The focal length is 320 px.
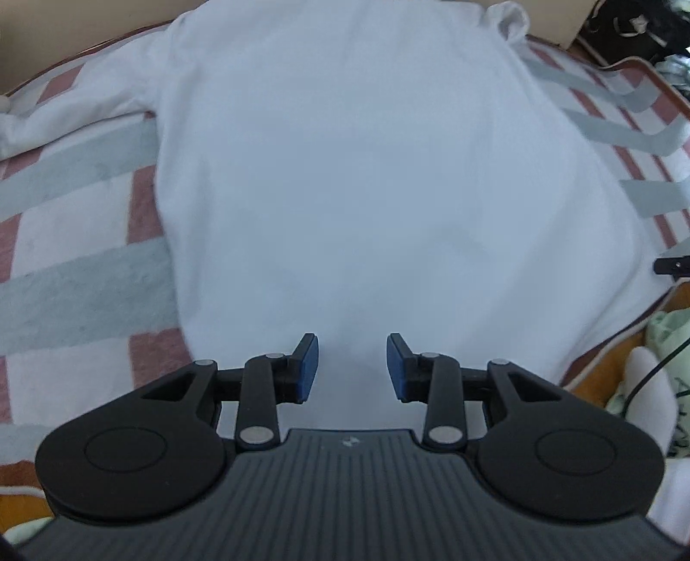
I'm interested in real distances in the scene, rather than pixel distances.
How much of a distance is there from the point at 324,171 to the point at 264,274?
3.64 inches

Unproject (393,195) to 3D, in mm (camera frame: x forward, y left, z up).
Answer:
(232, -31, 66)

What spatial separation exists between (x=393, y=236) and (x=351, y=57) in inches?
9.13

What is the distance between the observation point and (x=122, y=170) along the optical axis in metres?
0.217

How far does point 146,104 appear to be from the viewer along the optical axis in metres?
0.247

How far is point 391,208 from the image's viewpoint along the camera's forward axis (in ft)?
0.744

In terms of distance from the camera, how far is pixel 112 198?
0.206 metres

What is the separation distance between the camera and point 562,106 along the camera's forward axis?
1.294 ft

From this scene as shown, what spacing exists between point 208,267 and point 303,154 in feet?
0.376

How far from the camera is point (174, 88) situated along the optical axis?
0.252 meters

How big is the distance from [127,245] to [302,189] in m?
0.139

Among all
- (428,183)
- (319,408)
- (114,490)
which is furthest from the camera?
(428,183)

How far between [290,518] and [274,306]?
6.33 inches

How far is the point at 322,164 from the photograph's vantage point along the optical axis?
9.26 inches

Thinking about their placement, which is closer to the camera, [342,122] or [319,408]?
[319,408]

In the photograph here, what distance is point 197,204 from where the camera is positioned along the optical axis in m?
0.214

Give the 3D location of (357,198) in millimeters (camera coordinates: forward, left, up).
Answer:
(226, -4, 62)

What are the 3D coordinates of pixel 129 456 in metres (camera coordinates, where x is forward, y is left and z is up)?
(0.048, 0.046, -0.036)

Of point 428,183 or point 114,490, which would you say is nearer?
point 114,490

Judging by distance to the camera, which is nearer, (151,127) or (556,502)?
(556,502)

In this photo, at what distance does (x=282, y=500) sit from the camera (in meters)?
0.045

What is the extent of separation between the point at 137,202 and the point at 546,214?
34.6 centimetres

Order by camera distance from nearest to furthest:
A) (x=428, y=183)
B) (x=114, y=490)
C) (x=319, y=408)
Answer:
(x=114, y=490) → (x=319, y=408) → (x=428, y=183)
